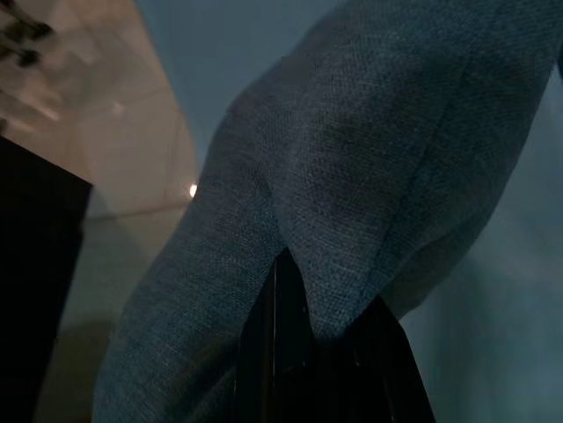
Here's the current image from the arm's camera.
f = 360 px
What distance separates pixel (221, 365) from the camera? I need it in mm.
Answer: Estimated at 102 mm.
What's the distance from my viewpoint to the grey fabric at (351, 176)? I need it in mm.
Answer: Close to 75 mm.
